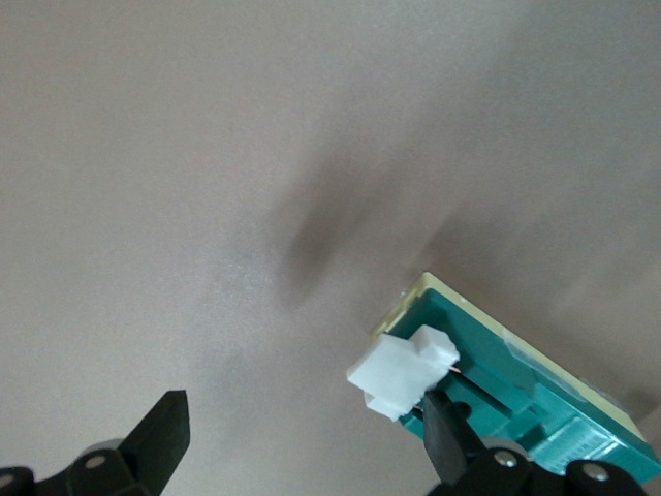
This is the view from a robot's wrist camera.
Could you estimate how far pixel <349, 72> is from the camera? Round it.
15 centimeters
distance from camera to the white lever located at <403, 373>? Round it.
14 centimeters
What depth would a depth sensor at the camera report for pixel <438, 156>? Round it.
16 centimeters
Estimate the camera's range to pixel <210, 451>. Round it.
23 centimeters
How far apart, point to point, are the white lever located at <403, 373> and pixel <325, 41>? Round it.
13 centimeters
